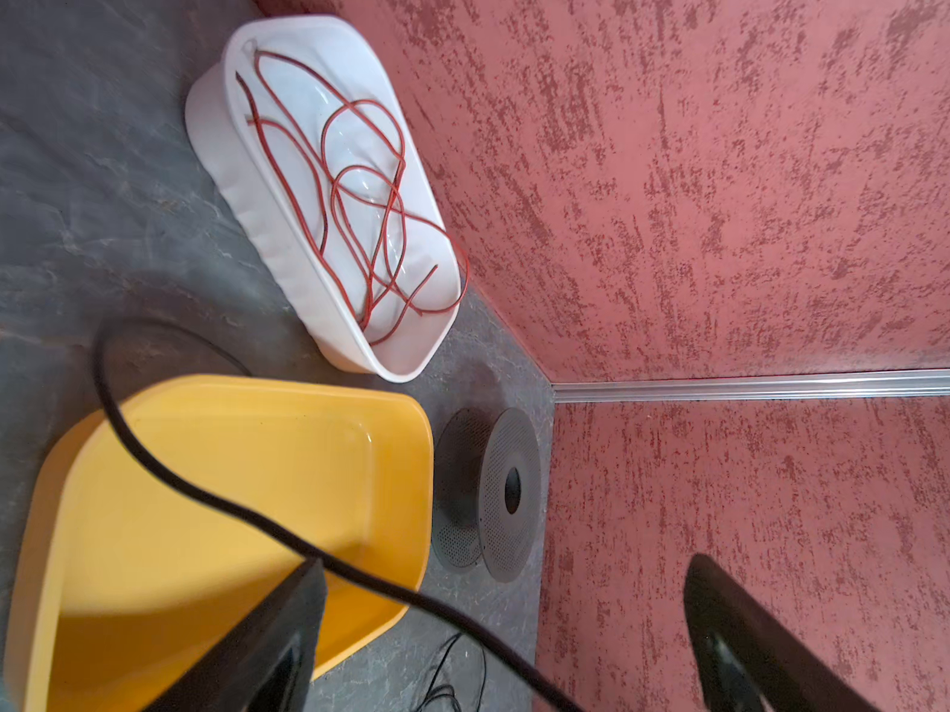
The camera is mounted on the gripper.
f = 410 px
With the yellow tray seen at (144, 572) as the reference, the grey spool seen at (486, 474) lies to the right in the picture.
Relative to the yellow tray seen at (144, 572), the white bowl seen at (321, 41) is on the right in the image.
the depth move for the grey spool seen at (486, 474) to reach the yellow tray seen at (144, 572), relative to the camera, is closer
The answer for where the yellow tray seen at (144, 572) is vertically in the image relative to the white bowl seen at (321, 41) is down.
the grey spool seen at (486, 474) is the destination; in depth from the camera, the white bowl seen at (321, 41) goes farther
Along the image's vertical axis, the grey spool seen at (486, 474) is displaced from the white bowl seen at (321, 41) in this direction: down.
